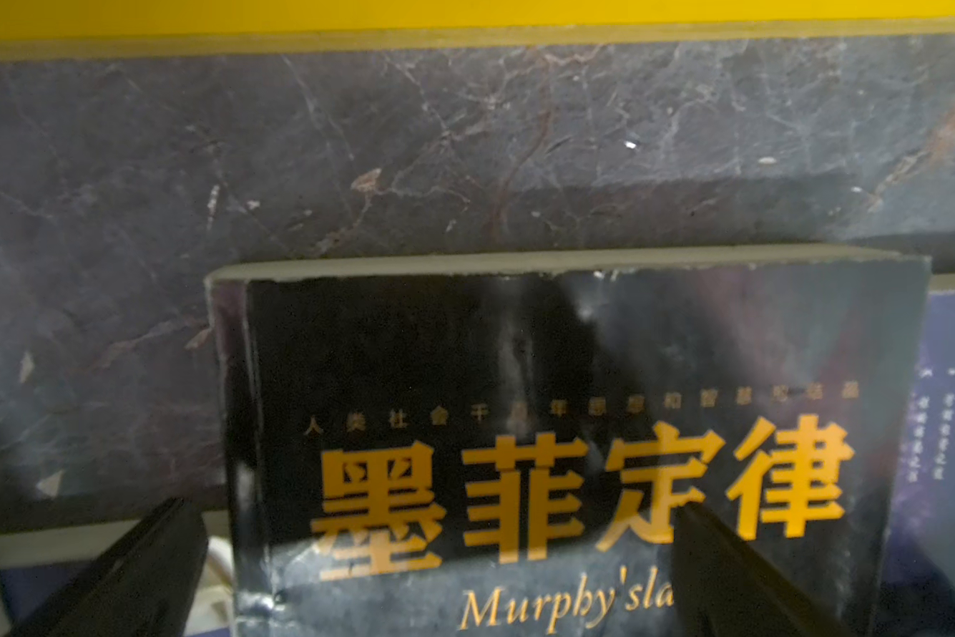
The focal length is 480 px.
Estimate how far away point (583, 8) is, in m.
0.096
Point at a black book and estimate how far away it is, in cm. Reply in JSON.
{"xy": [481, 416], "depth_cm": 9.3}
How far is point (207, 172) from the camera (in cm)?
9.5
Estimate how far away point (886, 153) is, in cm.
12.1
